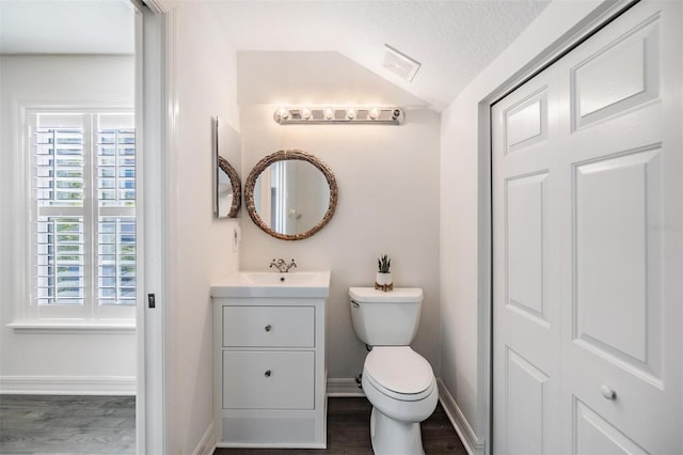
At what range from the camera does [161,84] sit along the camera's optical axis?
1241mm

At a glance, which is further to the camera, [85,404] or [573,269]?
[85,404]

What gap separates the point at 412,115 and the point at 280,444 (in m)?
2.21

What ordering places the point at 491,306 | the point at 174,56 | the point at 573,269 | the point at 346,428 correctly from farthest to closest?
the point at 346,428 → the point at 491,306 → the point at 174,56 → the point at 573,269

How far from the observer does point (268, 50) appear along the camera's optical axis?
2154 millimetres

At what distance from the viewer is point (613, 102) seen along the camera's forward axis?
2.93ft

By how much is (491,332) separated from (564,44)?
125 cm

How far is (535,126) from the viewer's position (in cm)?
124

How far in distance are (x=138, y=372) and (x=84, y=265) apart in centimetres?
135

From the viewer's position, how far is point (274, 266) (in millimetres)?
2246

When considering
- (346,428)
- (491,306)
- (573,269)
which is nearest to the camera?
(573,269)

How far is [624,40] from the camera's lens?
862mm

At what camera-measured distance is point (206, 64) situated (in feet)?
5.42

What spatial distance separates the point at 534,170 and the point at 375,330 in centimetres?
130

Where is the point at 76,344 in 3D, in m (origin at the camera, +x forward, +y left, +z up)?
(2.18, 1.83, -0.81)

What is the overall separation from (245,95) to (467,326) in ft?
6.73

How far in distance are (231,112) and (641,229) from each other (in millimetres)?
2092

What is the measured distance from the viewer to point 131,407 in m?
2.05

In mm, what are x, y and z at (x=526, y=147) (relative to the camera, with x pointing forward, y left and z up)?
(1299, -760, 326)

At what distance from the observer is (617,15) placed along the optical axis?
2.89 feet

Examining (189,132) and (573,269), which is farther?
(189,132)

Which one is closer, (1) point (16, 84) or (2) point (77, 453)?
(2) point (77, 453)

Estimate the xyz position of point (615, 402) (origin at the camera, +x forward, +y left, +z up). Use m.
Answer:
(0.89, -0.77, -0.49)
